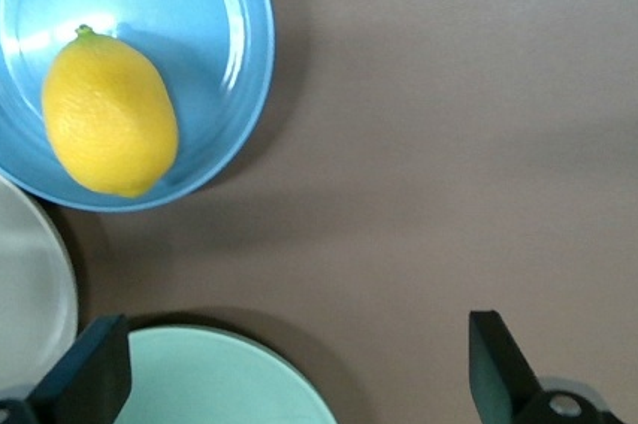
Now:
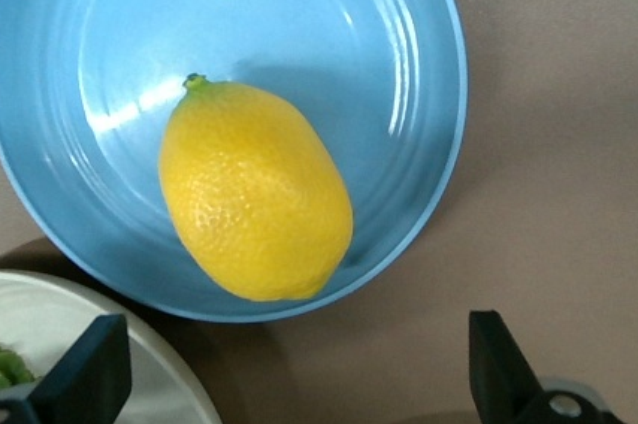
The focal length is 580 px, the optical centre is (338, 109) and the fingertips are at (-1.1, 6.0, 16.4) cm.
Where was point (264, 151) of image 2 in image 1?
[115, 88]
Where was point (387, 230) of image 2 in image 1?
[203, 164]
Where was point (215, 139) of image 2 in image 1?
[84, 73]
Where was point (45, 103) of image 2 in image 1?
out of view
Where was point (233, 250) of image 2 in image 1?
[81, 150]
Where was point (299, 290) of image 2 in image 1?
[124, 189]
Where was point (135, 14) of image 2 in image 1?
out of view
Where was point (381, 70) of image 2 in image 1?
[222, 51]
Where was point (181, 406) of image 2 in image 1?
[45, 248]
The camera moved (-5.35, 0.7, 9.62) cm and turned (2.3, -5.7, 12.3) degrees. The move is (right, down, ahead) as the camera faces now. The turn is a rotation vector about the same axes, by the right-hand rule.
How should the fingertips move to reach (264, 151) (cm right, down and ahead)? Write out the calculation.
Same point in image 1: (115, 88)
Lens distortion: small
Corrected for the turn = (115, 88) rotated by (-2.3, 5.7, -12.3) degrees = (181, 152)
Shift in x = 181 − 264 = -83 px
Pixels from centre = 181 − 338 = -157 px
Depth = (focal length × move right − pixels from centre × move ahead) ÷ shift = (580 × (-5.35) − (-157) × 9.62) ÷ (-83) = (-3103 − (-1510.34)) ÷ (-83) = -1592.66 ÷ (-83) = 19.2 cm
Right of the camera = (x − centre x) × depth ÷ focal length = (264 − 338) × 19.2 ÷ 580 = -2.4 cm
Down from the camera = (y − centre y) × depth ÷ focal length = (151 − 109) × 19.2 ÷ 580 = 1.4 cm
From the fingertips = (right, down, depth) − fingertips = (-2.4, 1.4, 19.2) − (-1.1, 6.0, 16.4) = (-1.3, -4.6, 2.8) cm
Between the fingers? no
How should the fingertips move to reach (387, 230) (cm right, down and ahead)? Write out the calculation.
Same point in image 1: (203, 164)
Lens distortion: small
Corrected for the turn = (203, 164) rotated by (-2.3, 5.7, -12.3) degrees = (279, 207)
Shift in x = 279 − 387 = -108 px
Pixels from centre = 279 − 338 = -59 px
Depth = (focal length × move right − pixels from centre × move ahead) ÷ shift = (580 × (-5.35) − (-59) × 9.62) ÷ (-108) = (-3103 − (-567.58)) ÷ (-108) = -2535.42 ÷ (-108) = 23.5 cm
Right of the camera = (x − centre x) × depth ÷ focal length = (387 − 338) × 23.5 ÷ 580 = 2.0 cm
Down from the camera = (y − centre y) × depth ÷ focal length = (230 − 109) × 23.5 ÷ 580 = 4.9 cm
From the fingertips = (right, down, depth) − fingertips = (2.0, 4.9, 23.5) − (-1.1, 6.0, 16.4) = (3.1, -1.1, 7.1) cm
Between the fingers? no
